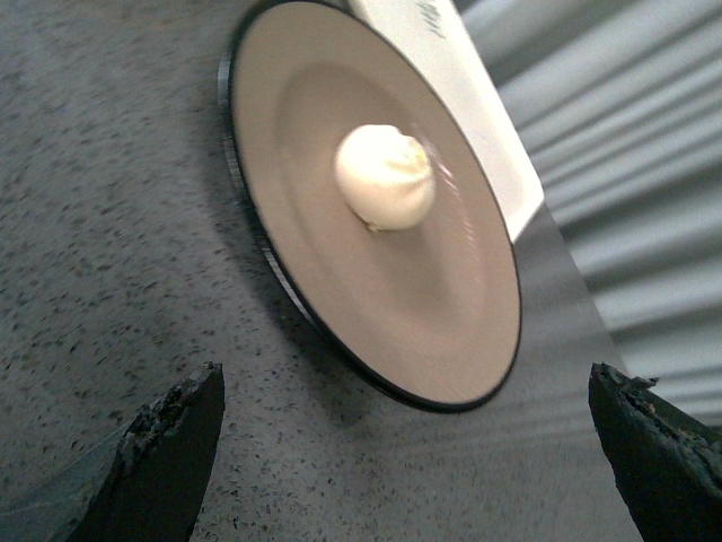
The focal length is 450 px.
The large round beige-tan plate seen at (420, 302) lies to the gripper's right.
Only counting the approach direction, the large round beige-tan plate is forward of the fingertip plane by 13.5 centimeters.
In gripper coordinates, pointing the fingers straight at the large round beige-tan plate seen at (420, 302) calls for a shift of 2.5 centimeters right and 6.9 centimeters down.
